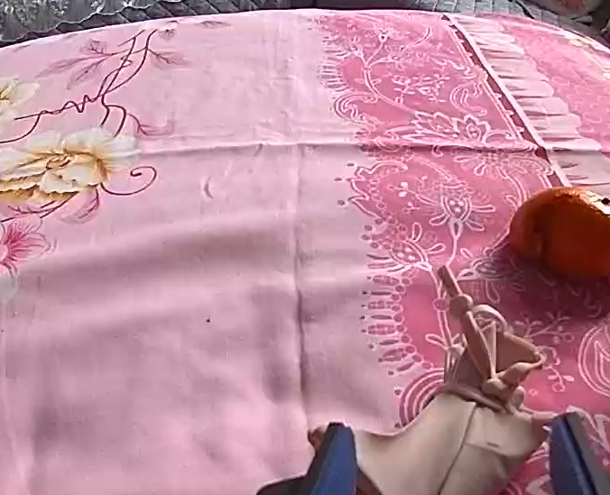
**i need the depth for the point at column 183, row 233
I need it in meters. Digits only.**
0.278

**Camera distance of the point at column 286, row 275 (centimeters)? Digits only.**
25.9

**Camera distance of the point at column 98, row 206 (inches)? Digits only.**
11.6

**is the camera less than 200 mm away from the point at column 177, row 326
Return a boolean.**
False

